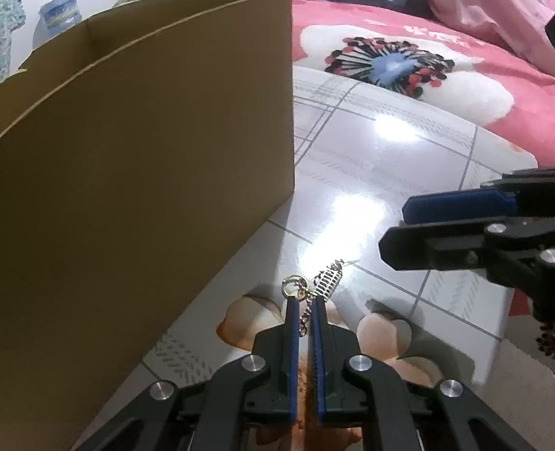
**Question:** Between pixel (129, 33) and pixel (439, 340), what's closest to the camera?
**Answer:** The nearer one is pixel (439, 340).

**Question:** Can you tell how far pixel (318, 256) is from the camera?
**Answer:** The depth is 5.7 inches.

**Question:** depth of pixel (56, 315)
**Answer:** Around 2.6 inches.

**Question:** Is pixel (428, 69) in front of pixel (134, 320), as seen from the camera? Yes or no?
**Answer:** No.

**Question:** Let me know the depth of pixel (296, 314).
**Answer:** 4.2 inches, roughly.

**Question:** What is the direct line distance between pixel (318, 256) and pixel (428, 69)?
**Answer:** That's roughly 8.0 inches.

